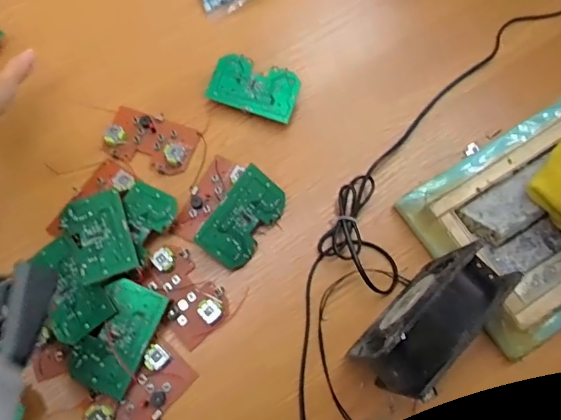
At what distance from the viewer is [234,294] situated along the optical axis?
1.437 ft

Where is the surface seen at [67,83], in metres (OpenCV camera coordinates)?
(-0.338, -0.201, 0.745)

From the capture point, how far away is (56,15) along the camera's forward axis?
71.5 cm

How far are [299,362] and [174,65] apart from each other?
1.886 ft

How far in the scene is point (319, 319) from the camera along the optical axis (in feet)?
1.412

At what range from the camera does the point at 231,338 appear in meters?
0.427

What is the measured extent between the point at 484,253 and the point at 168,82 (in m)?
0.596

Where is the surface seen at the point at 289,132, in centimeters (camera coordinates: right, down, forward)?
(0.9, -8.1, 48.7)

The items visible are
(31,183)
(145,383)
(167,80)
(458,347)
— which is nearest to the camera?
(458,347)

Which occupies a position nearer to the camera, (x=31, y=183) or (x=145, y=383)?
(x=145, y=383)

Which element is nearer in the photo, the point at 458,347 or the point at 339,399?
the point at 458,347

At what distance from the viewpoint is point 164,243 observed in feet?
1.478

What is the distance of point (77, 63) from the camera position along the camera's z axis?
2.453 ft

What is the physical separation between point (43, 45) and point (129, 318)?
1.706 feet

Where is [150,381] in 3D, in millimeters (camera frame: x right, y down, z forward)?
(-112, 149, 405)

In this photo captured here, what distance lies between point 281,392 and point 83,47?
0.621m

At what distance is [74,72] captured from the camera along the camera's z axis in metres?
0.748

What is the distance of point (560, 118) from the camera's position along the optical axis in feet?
1.568

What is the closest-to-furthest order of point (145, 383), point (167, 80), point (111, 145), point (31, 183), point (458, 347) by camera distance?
point (458, 347)
point (145, 383)
point (111, 145)
point (31, 183)
point (167, 80)

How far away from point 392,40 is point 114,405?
29.94 inches

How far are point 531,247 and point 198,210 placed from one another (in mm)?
316

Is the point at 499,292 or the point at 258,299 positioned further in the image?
the point at 258,299

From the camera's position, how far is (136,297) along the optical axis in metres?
0.410
